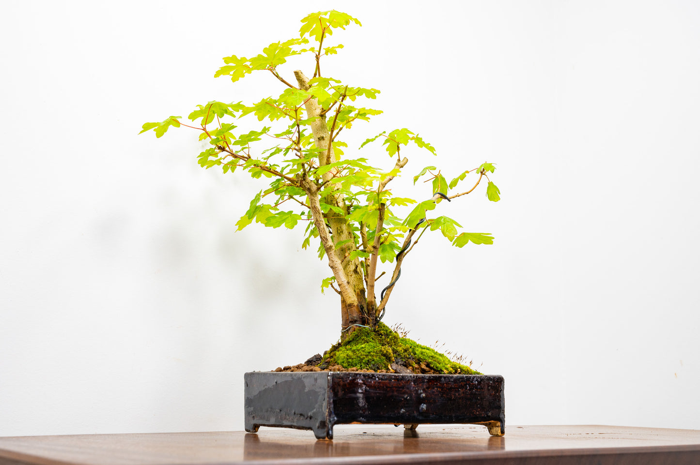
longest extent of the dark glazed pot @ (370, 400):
247 mm
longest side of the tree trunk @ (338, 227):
298 mm
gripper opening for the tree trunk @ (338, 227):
34 mm
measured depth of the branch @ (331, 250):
922 mm
